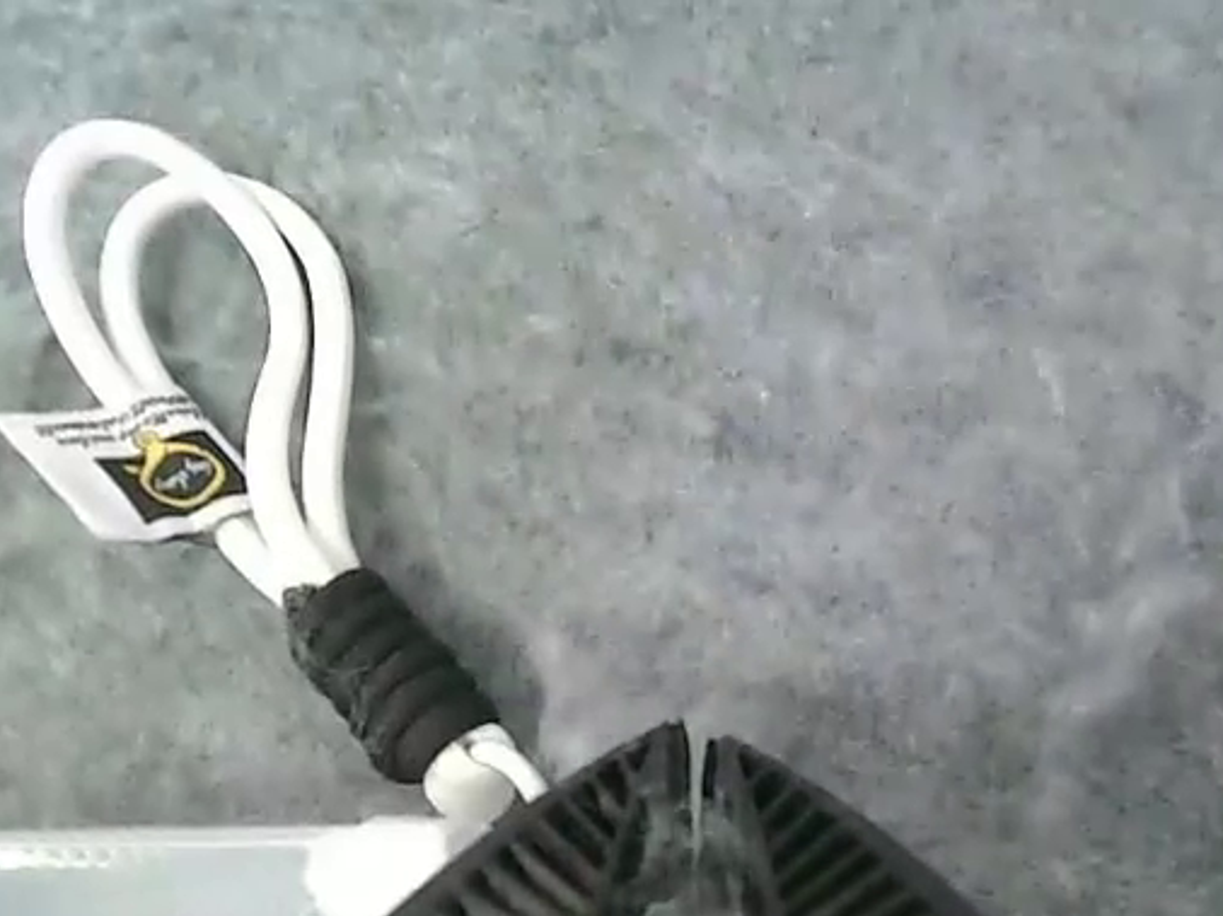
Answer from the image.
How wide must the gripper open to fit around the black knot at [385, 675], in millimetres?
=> 16
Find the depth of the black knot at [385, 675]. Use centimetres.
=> 15.0
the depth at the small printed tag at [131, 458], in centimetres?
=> 16.7
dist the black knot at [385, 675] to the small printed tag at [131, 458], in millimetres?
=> 57
